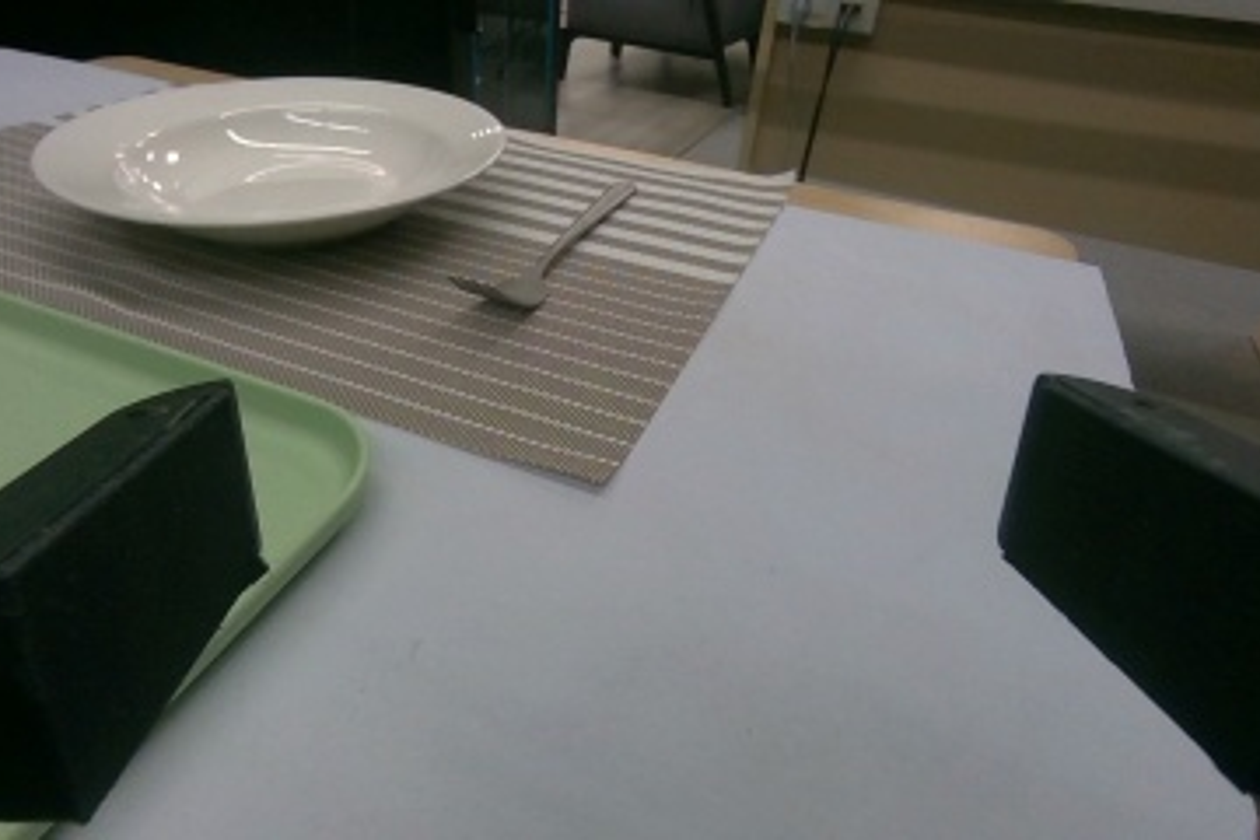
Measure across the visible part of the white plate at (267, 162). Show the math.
True size ≈ 19.6 cm
Edge pixels: (33, 161), (491, 161)
Apparent size = 491 − 33 = 458 px
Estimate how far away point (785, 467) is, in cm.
24.1
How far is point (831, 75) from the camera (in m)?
1.390
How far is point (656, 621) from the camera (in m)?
0.191
